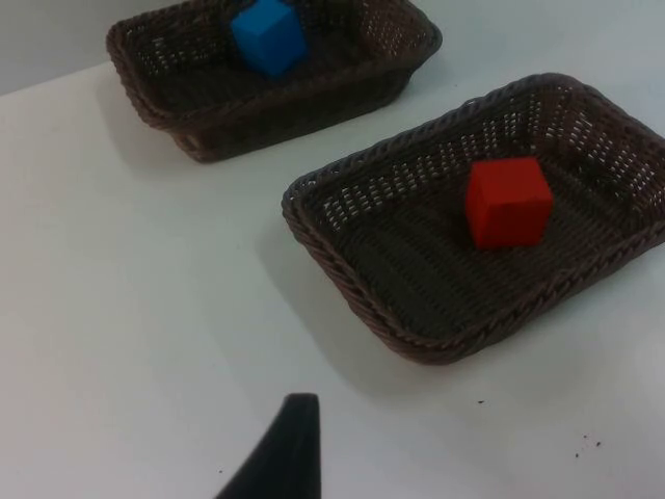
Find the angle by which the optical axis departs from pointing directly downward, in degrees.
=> 42
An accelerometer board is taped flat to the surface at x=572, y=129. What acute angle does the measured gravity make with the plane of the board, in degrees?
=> 16
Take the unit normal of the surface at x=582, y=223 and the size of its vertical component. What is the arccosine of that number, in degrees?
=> 1
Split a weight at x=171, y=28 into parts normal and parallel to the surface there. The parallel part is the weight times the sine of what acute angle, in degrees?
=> 74
